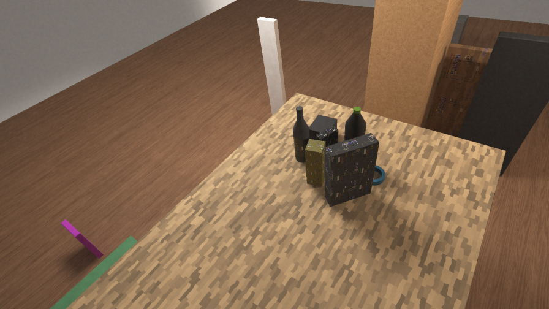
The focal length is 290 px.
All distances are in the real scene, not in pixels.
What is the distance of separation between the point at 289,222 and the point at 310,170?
240 millimetres

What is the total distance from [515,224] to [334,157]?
1.819m

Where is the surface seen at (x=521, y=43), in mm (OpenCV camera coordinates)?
(1459, -653, 1735)

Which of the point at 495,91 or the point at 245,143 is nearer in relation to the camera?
the point at 245,143

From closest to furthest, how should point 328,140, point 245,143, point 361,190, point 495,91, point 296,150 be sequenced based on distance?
point 361,190 → point 328,140 → point 296,150 → point 245,143 → point 495,91

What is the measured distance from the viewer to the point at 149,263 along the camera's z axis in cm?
116.1

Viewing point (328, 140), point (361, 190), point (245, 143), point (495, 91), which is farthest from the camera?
point (495, 91)

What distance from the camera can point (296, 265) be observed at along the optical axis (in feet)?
3.560

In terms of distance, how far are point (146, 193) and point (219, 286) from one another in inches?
73.43

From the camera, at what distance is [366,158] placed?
1.106 meters

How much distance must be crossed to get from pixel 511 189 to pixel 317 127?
1.796 meters

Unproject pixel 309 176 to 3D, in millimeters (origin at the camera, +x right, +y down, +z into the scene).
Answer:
(157, 100, 1314)

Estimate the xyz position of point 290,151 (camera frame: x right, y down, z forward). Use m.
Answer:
(0.081, -0.017, 1.524)

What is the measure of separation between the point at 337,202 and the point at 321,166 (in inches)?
6.47

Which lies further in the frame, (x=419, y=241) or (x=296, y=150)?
(x=296, y=150)

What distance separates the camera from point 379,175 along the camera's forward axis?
4.397 ft

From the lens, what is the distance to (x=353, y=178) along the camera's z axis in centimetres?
116.6

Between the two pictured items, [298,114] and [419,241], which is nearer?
[419,241]

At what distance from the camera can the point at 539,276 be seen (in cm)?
178.1

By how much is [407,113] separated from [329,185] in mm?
1450

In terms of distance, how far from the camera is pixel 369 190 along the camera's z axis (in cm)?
125.8

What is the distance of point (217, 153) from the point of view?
2.931 m

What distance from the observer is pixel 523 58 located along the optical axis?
1.774 m
